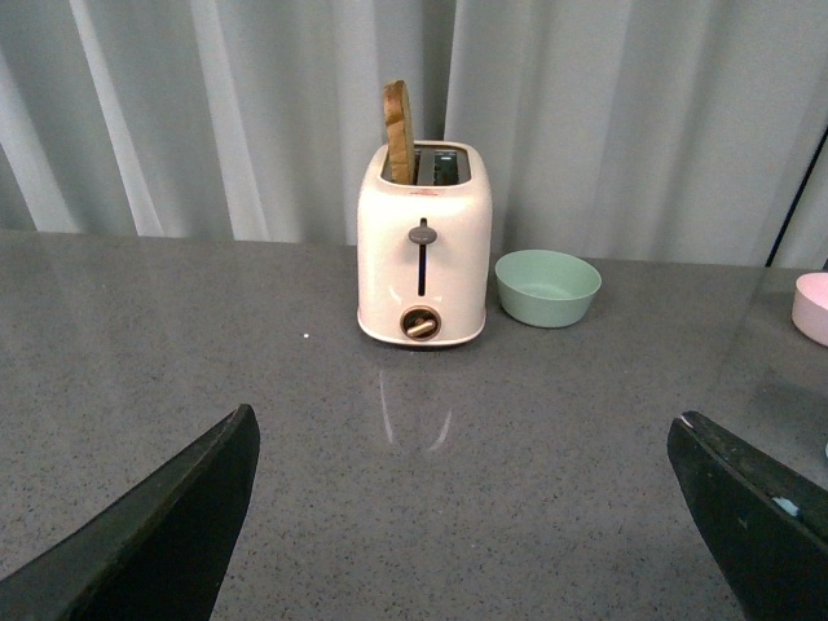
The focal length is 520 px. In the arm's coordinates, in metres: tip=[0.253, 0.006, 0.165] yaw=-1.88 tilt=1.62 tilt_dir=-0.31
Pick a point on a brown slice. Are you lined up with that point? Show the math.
Brown slice: pixel (395, 93)
Going straight down, the gripper lands: below the picture
Gap right in the picture ≈ -0.028 m
Gap up in the picture ≈ 0.448 m
Picture right, in the arm's axes = (cos(yaw), sin(yaw)) = (cos(-1.88), sin(-1.88)) = (-0.304, -0.953)
Picture up, in the arm's axes = (-sin(yaw), cos(yaw)) = (0.953, -0.304)
Move = gap right * picture right + gap up * picture up = -0.028 * (-0.304, -0.953) + 0.448 * (0.953, -0.304) = (0.435, -0.110) m
Goal = tip + move = (0.253, 0.006) + (0.435, -0.110) = (0.688, -0.104) m
Distance to move = sqrt(0.435^2 + (-0.110)^2) = 0.449 m
Lined up (within 0.02 m)? 0.449 >= 0.02, so no
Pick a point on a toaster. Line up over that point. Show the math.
Toaster: pixel (423, 233)
Going straight down, the gripper lands: below the picture
Gap right in the picture ≈ 0.001 m
Gap up in the picture ≈ 0.344 m
Picture right, in the arm's axes = (cos(yaw), sin(yaw)) = (cos(-1.88), sin(-1.88)) = (-0.304, -0.953)
Picture up, in the arm's axes = (-sin(yaw), cos(yaw)) = (0.953, -0.304)
Move = gap right * picture right + gap up * picture up = 0.001 * (-0.304, -0.953) + 0.344 * (0.953, -0.304) = (0.328, -0.106) m
Goal = tip + move = (0.253, 0.006) + (0.328, -0.106) = (0.581, -0.100) m
Distance to move = sqrt(0.328^2 + (-0.106)^2) = 0.345 m
Lined up before the move (within 0.02 m)? 0.345 >= 0.02, so no
